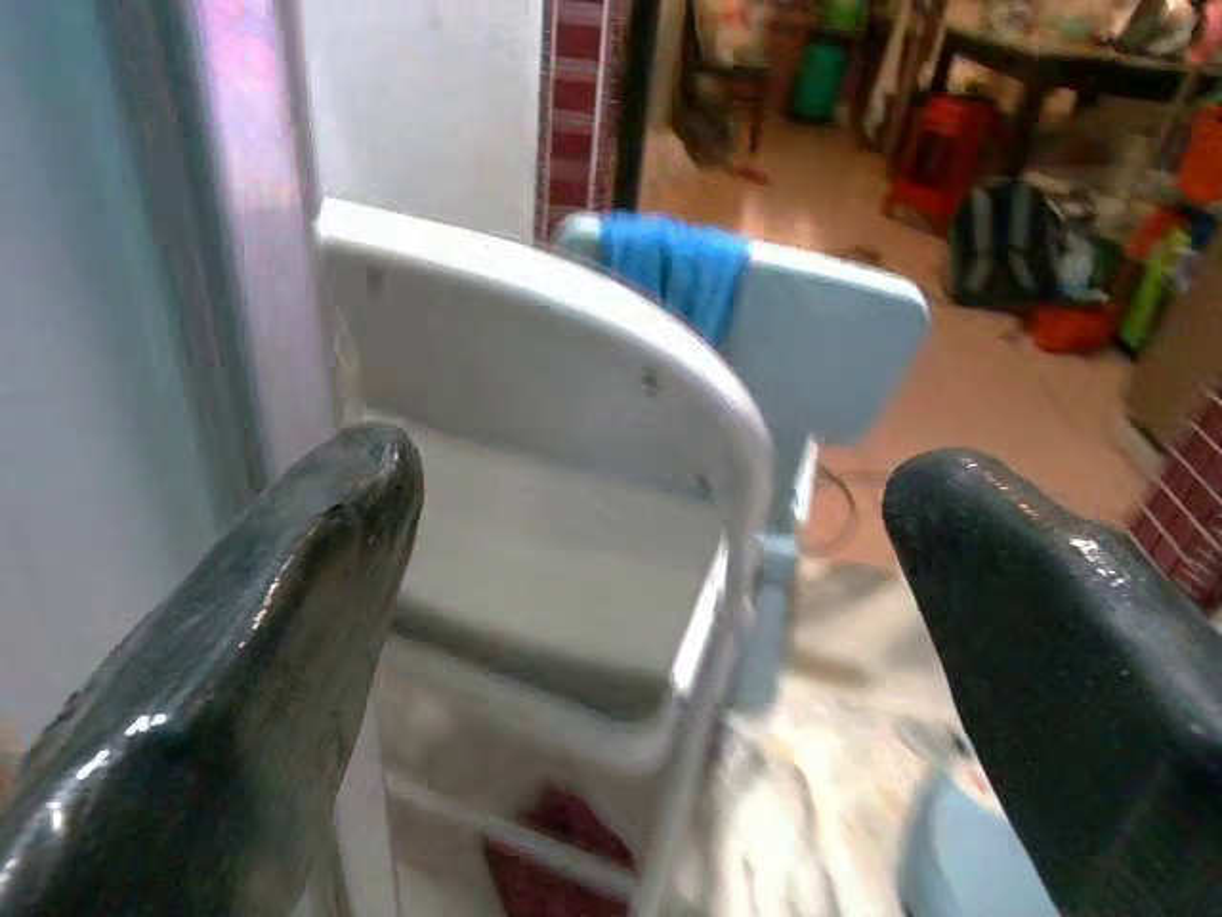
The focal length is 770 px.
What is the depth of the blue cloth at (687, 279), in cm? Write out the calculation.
Real size ≈ 13.5 cm
Edges: (596, 255), (738, 293)
Size in pixels = √((738 − 596)² + (293 − 255)²) = 147 px
Distance = focal length × real size / size in pixels = 770 × 13.5 / 147 = 70.7 cm
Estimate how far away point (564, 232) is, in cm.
72.1
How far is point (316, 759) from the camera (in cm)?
7.1
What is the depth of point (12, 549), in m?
0.231
